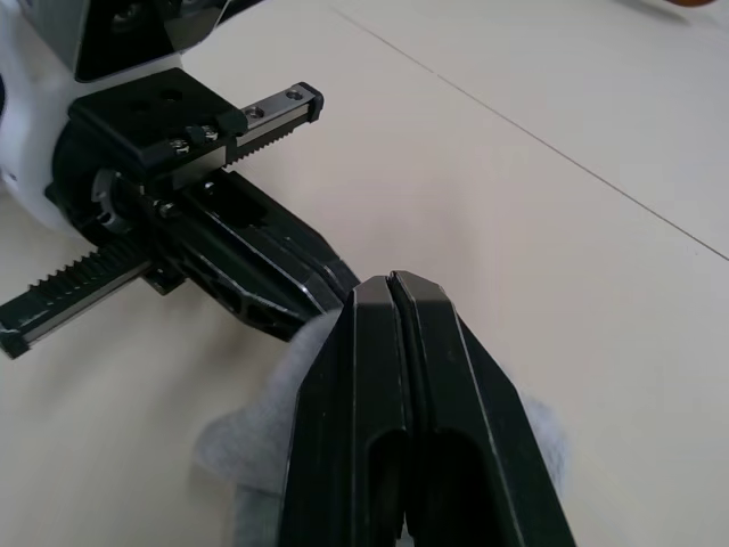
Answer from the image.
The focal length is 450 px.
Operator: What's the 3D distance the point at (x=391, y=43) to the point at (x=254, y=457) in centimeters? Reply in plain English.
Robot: Around 33.4 cm.
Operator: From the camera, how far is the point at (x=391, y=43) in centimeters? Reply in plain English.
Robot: It's 34.3 cm away.
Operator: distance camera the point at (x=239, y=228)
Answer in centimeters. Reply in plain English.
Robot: The point at (x=239, y=228) sits about 11.8 cm away.
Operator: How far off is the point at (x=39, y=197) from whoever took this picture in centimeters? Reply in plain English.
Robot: About 12.7 cm.
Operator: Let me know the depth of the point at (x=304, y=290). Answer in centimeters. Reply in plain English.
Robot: Maybe 10.9 cm.
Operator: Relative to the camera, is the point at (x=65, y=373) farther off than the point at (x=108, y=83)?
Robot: Yes.
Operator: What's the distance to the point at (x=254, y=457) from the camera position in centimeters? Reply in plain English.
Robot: Looks like 8.9 cm.
